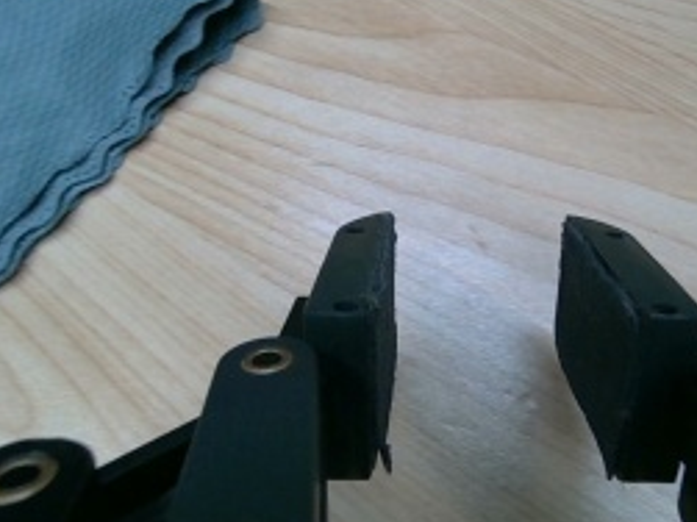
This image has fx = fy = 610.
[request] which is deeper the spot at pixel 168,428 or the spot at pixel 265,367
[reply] The spot at pixel 168,428.
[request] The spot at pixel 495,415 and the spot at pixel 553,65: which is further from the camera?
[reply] The spot at pixel 553,65.
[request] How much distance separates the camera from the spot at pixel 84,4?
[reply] Around 16.4 cm.
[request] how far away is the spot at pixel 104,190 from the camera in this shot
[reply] Around 14.6 cm.
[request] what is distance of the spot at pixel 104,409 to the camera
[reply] Around 11.9 cm.
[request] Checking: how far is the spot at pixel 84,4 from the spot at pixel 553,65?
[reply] Around 12.2 cm.
